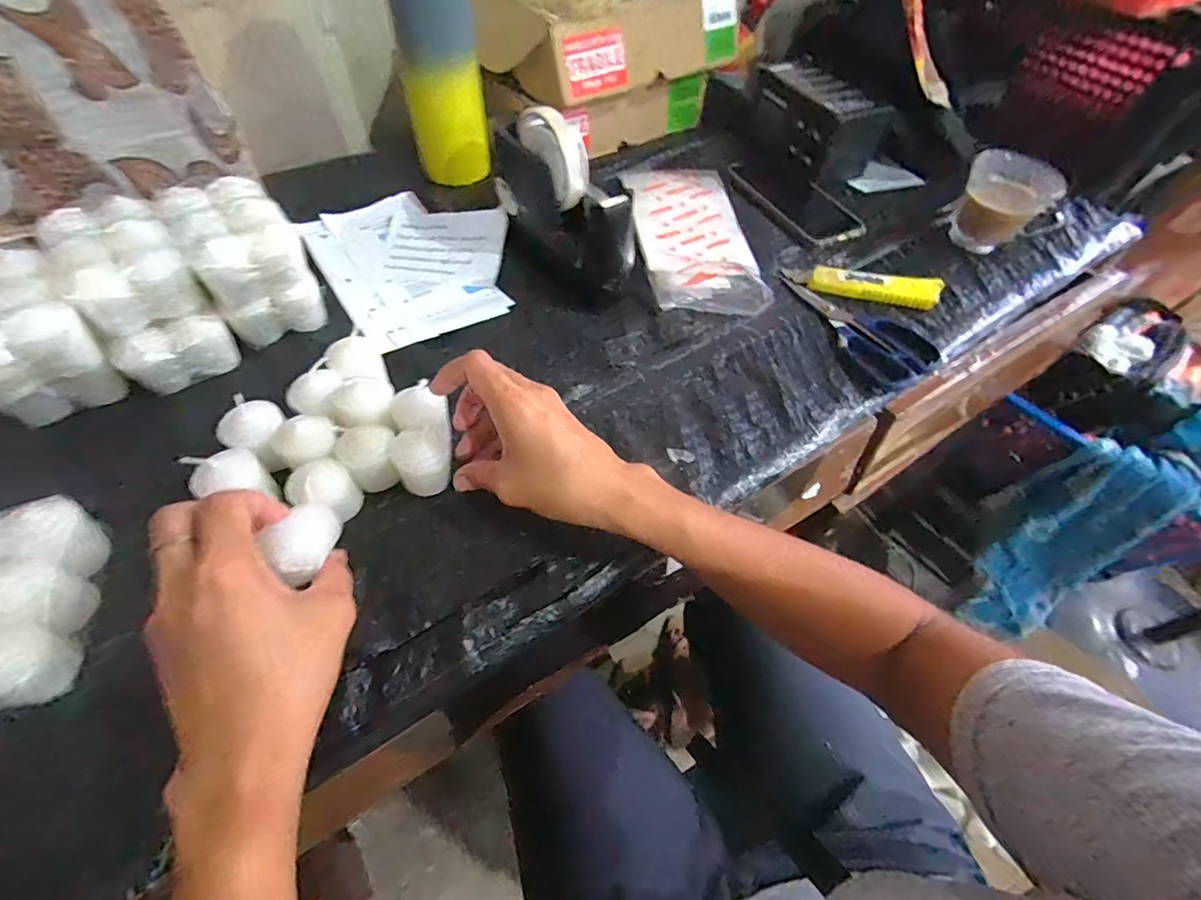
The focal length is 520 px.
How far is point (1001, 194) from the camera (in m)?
0.526
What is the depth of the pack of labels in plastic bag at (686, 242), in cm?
54.6
